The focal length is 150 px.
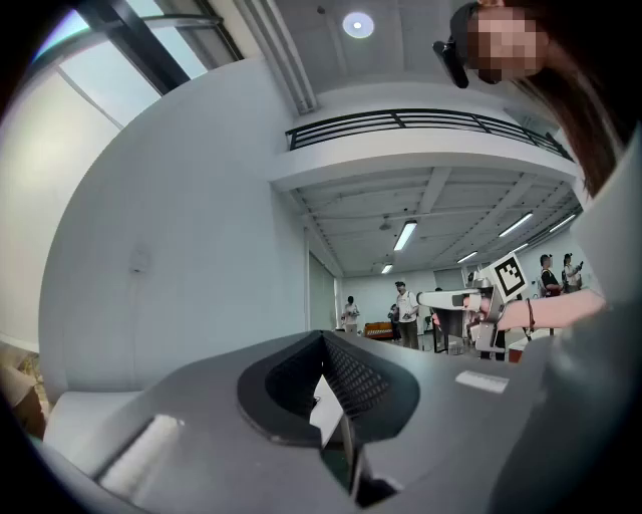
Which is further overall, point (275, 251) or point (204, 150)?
point (275, 251)

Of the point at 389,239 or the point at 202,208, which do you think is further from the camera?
the point at 389,239

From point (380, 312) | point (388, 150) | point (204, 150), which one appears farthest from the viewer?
point (380, 312)

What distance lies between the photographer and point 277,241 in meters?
1.663

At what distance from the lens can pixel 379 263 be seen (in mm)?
4744

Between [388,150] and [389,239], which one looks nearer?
[388,150]

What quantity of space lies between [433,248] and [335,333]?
5137mm

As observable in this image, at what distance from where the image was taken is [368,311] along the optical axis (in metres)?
4.633

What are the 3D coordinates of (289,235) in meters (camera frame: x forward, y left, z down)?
(1.988, 0.417, -0.247)

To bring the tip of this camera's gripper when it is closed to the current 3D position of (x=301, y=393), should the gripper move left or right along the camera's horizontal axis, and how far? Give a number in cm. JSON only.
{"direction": "left", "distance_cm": 2.0}

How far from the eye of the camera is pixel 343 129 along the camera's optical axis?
188.5 cm

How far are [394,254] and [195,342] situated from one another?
15.639ft

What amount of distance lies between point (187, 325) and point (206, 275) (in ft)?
0.994

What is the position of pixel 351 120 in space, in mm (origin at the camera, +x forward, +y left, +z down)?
(1924, -502, -2136)

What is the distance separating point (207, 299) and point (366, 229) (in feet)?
10.021

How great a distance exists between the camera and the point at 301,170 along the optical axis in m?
1.502

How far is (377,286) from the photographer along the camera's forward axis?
4.822m

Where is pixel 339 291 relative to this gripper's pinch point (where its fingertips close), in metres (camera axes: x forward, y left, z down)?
(4.776, -0.631, 1.210)

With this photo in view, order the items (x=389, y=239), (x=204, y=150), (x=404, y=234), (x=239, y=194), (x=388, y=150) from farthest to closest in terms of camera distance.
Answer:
(x=389, y=239) > (x=404, y=234) > (x=388, y=150) > (x=239, y=194) > (x=204, y=150)

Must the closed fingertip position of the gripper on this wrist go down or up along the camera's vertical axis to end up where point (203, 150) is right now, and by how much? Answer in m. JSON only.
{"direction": "up", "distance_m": 0.752}

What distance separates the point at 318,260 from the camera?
4097 millimetres

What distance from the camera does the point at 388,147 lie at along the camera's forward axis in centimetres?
130.5

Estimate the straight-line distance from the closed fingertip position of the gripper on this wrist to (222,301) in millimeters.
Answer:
1005

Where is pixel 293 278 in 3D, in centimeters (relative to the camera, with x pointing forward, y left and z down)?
(196.0, 35.8, 33.1)

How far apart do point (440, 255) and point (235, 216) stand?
18.725ft

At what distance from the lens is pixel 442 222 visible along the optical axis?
2.756 metres

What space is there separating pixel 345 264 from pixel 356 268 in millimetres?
412
